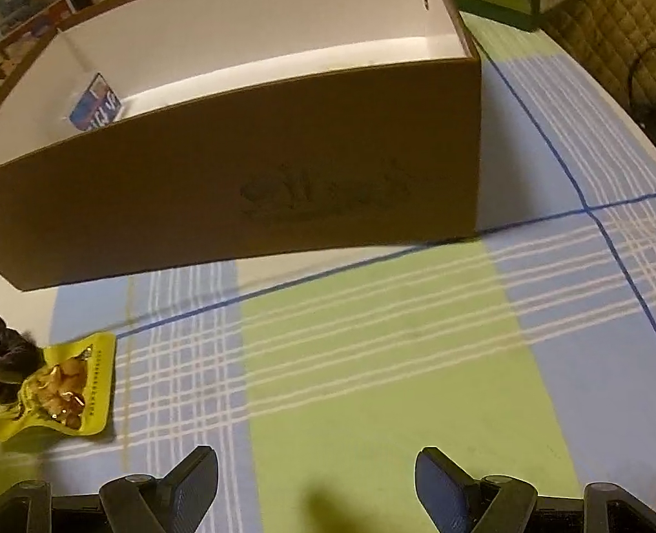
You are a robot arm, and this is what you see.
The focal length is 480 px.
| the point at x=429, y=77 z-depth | 18.6 cm. |
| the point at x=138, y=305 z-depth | 29.6 cm. |
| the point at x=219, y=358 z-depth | 26.1 cm. |
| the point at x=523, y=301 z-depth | 24.4 cm. |
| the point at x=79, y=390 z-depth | 25.4 cm. |
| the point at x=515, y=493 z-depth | 8.1 cm. |
